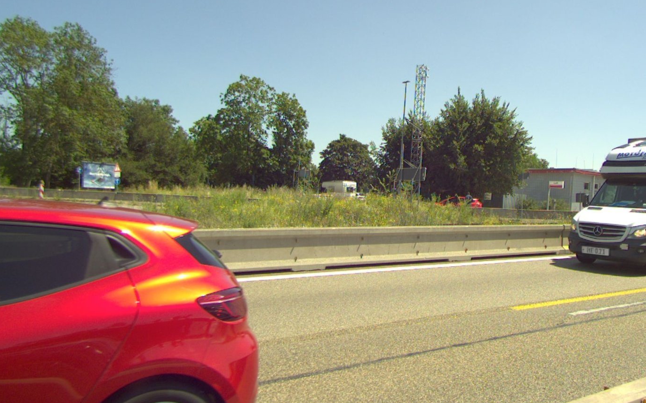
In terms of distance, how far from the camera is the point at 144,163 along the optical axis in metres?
63.4

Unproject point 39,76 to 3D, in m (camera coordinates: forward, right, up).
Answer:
(55.24, -32.18, 13.76)

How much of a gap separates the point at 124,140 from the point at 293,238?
7359 centimetres

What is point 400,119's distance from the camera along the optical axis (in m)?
37.4

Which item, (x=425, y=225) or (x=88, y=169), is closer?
(x=425, y=225)

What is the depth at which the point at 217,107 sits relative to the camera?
53.6 meters

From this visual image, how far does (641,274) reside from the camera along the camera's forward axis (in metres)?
9.01

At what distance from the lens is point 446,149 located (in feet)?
115

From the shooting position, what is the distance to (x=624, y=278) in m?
8.44

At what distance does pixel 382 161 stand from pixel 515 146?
11.2 meters

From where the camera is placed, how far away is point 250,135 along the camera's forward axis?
59.3 meters

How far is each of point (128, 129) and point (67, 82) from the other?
70.3 feet

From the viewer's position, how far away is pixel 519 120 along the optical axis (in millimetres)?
33529

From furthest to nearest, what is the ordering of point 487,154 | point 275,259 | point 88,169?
1. point 88,169
2. point 487,154
3. point 275,259

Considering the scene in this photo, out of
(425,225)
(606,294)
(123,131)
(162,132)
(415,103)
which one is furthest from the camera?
(162,132)

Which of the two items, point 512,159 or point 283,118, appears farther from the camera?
point 283,118

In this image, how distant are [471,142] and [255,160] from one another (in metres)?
28.1

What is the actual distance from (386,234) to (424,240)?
108cm

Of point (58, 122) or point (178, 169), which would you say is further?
point (178, 169)

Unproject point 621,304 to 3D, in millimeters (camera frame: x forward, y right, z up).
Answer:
(6437, 4332, -1436)

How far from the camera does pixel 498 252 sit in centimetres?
1165

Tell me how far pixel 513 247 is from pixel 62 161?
2499 inches

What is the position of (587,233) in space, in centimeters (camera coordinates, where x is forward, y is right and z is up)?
(1060, 629, -73)
